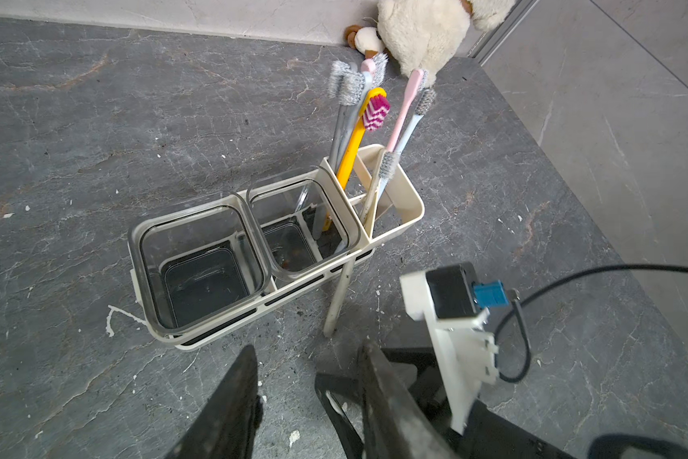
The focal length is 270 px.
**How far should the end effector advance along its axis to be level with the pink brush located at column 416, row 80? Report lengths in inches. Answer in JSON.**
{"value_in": 6.9}

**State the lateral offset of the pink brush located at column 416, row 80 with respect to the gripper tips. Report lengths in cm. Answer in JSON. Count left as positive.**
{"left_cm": -8.6}

